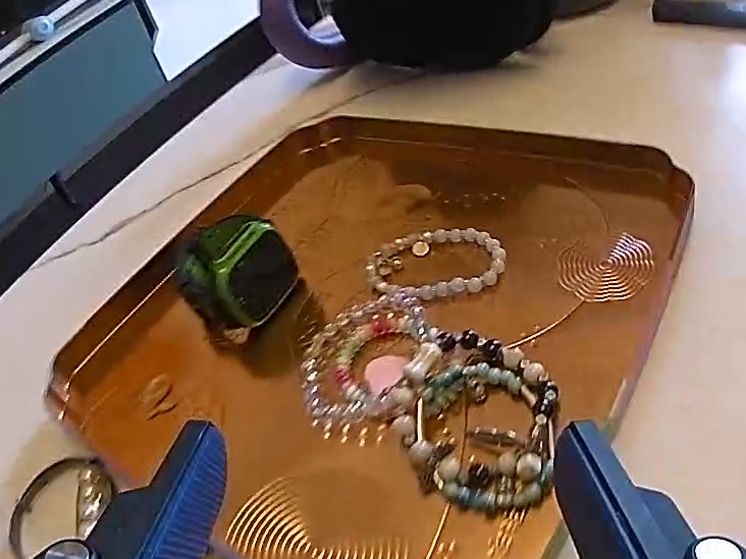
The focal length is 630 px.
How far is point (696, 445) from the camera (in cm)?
19.3
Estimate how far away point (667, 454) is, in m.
0.19
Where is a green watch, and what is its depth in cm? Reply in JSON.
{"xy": [234, 266], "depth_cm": 27.4}
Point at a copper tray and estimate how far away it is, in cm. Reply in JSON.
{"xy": [330, 518], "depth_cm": 21.2}
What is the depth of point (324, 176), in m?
0.38
